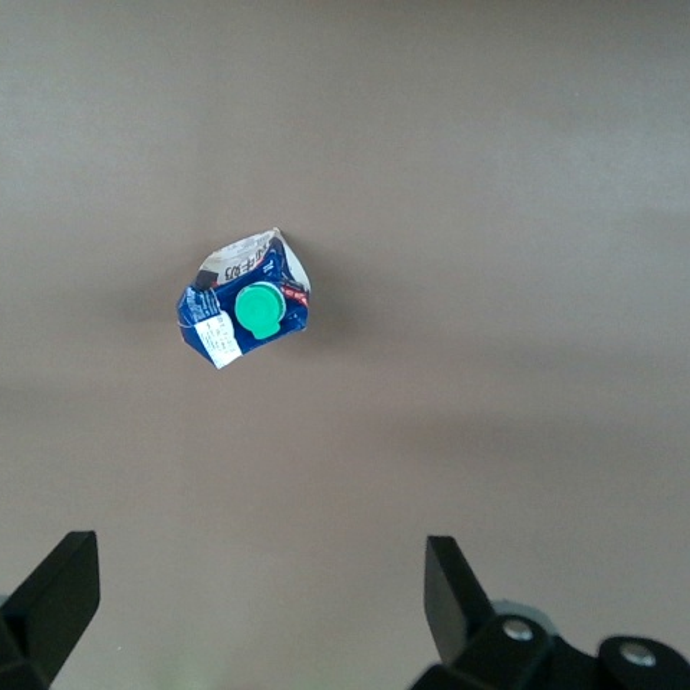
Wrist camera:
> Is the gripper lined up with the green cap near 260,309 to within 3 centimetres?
No
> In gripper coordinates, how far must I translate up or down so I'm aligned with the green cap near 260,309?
In the gripper's frame, the vertical correction needed to align with the green cap near 260,309 is 60 millimetres up.
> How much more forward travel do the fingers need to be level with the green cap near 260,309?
The green cap near 260,309 lies ahead of the gripper tips, along the gripper axis, by 219 millimetres.
